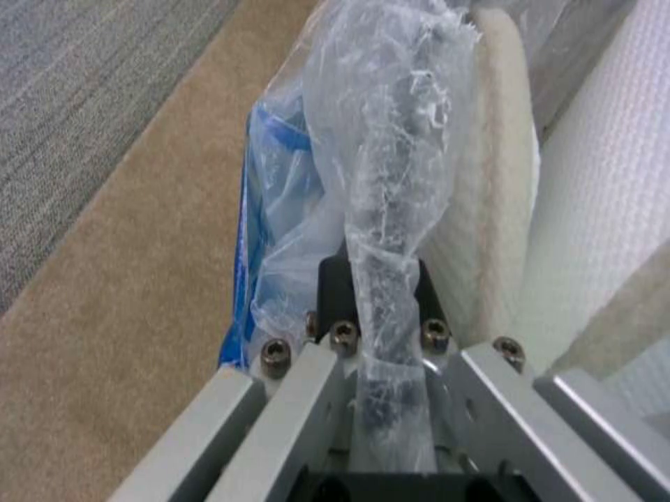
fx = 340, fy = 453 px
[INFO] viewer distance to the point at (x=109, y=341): 15 inches.
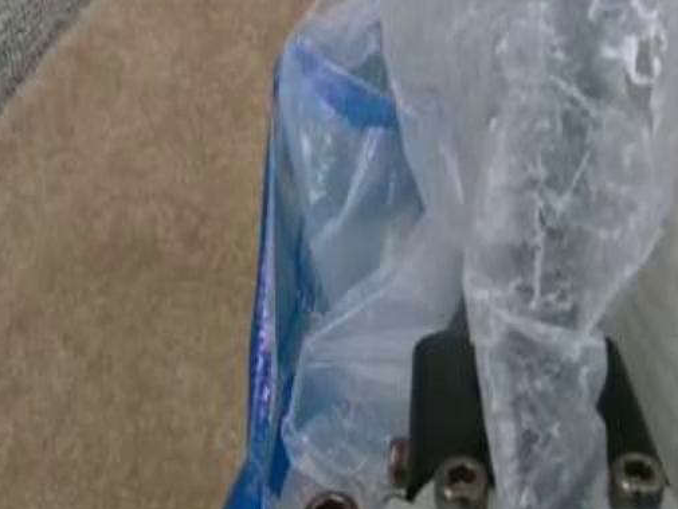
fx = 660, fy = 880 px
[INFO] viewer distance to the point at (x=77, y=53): 20 inches.
